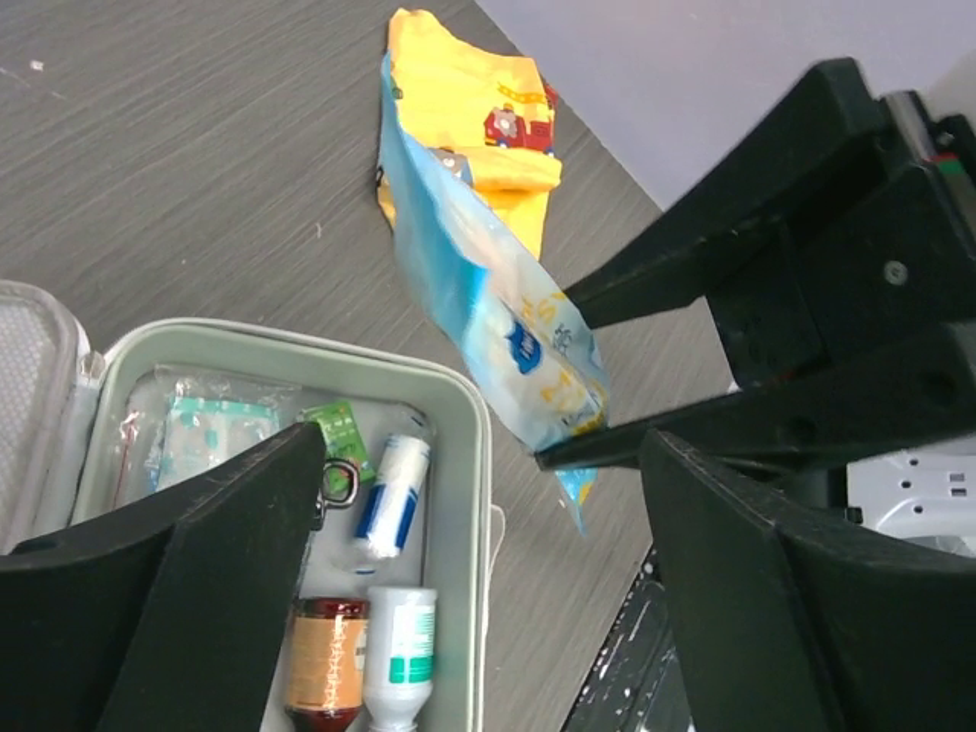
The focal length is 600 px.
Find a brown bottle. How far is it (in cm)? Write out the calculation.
Position in the image: (324, 702)
Endpoints: (291, 662), (363, 667)
Apparent span = √((363 − 291)² + (667 − 662)²) = 72 px
Actual span ≈ 4.2 cm
Depth = focal length × actual span / apparent span = 600 × 4.2 / 72 = 35.0 cm
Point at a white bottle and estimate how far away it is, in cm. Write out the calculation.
Position in the image: (398, 685)
Endpoints: (366, 658), (431, 661)
Apparent span = √((431 − 366)² + (661 − 658)²) = 65 px
Actual span ≈ 4.0 cm
Depth = focal length × actual span / apparent span = 600 × 4.0 / 65 = 36.9 cm
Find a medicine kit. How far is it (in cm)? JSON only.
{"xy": [107, 427], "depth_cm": 31.0}
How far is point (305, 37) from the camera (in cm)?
51.3
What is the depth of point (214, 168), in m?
0.442
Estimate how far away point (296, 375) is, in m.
0.399
